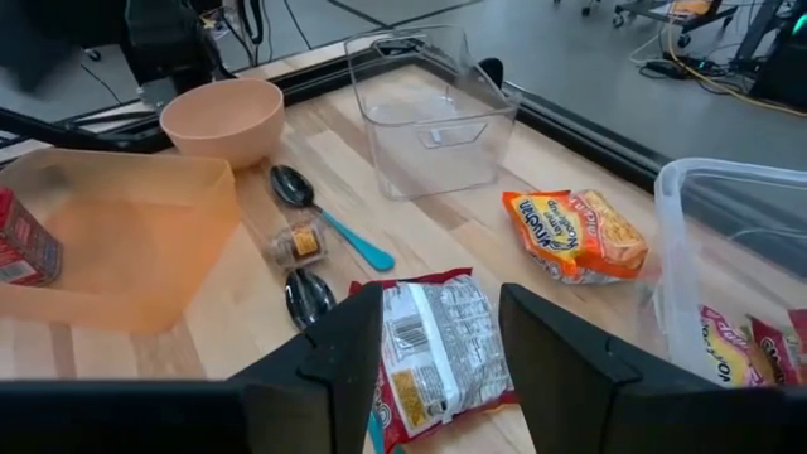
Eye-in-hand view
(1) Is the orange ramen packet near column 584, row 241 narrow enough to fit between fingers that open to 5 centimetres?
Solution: no
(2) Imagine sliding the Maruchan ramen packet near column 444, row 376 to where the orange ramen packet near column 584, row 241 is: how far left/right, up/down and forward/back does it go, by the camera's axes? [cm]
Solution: right: 13.2, up: 9.3, forward: 7.3
